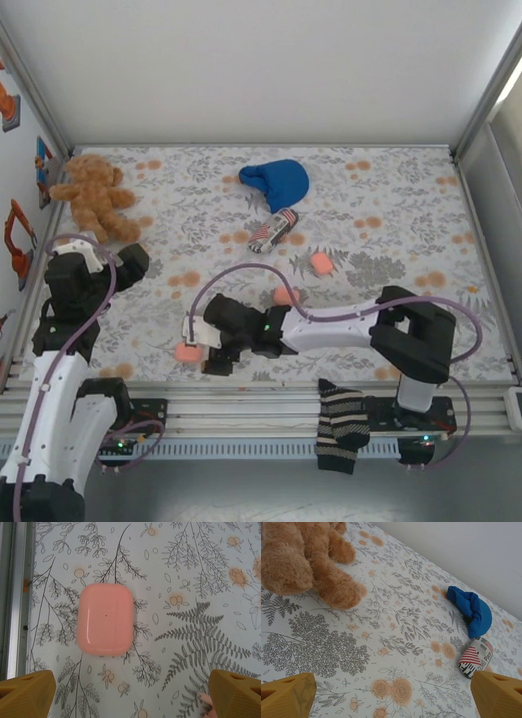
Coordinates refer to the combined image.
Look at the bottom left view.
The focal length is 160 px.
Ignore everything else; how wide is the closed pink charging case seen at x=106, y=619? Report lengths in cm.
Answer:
~4.4 centimeters.
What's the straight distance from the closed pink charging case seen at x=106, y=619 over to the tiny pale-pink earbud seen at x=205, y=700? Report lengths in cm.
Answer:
~11.2 centimeters.
